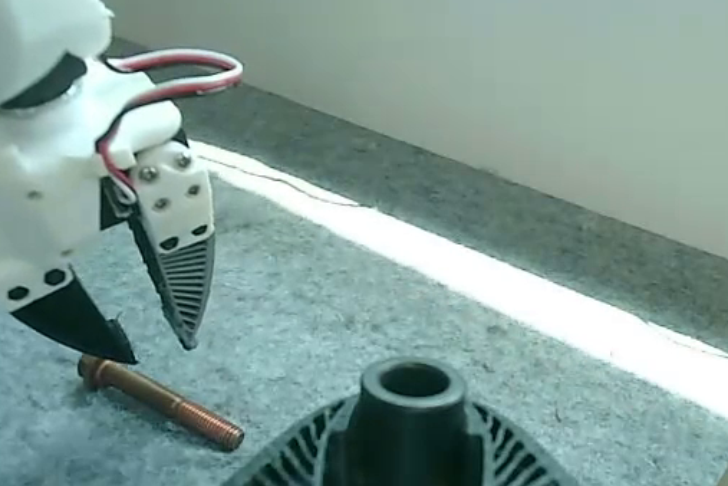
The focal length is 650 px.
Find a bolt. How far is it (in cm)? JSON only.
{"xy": [99, 373], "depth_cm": 26.7}
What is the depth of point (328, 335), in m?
0.323
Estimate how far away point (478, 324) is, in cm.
34.9
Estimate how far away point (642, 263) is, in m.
0.430
